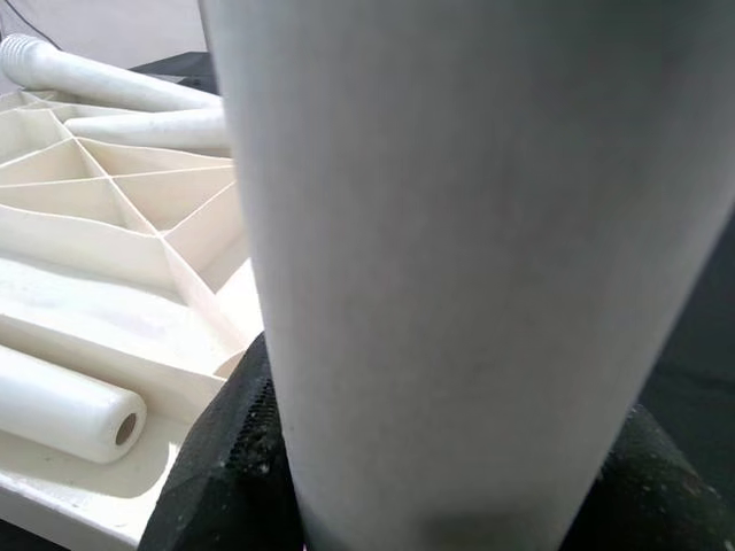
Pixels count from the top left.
> Find the depth of the surface at column 302, row 122. Roughly is fine.
Approximately 2 inches.
> Depth of the surface at column 488, row 254 from the viewer? Roughly is fine.
Approximately 2 inches.
> how far apart the surface at column 302, row 122 and the surface at column 488, row 254
Roughly is fine.
Approximately 1 inch.
> ok so the surface at column 323, row 26 and the surface at column 211, row 409, which one is further away from the camera in this shot
The surface at column 211, row 409.
> What's the length of the vector from the surface at column 578, row 208 to the surface at column 323, row 26? Roughly is fine.
Approximately 1 inch.
